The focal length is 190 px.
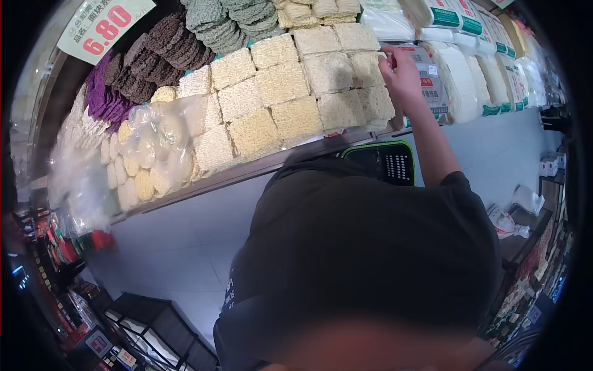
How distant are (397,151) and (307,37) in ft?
3.101

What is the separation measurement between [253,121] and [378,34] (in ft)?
1.946

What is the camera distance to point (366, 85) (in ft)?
1.527

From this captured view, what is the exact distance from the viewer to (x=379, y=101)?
18.78 inches

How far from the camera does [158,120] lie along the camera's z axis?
42.8cm

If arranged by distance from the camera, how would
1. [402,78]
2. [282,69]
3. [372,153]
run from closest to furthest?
1. [402,78]
2. [282,69]
3. [372,153]

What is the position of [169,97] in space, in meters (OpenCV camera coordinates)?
(-0.385, -0.278, 0.468)

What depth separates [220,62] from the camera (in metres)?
0.449

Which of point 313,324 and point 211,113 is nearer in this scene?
point 313,324

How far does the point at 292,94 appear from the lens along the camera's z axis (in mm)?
452

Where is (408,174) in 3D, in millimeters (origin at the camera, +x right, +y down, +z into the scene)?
(721, -62, 997)

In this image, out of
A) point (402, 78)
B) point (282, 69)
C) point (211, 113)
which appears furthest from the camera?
point (211, 113)

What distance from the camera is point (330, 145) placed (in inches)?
29.90

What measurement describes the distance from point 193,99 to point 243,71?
6.86 inches

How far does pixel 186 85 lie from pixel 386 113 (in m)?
0.628

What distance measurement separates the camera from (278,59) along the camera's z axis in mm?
444

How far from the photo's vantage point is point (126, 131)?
508 mm

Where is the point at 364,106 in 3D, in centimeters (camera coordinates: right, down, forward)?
(21.8, -22.7, 49.2)

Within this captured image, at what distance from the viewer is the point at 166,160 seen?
0.487 m

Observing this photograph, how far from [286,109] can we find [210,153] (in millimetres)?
249

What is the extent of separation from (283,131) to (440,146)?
1.239 feet

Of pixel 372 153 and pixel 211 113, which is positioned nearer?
pixel 211 113

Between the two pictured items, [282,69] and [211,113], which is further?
[211,113]
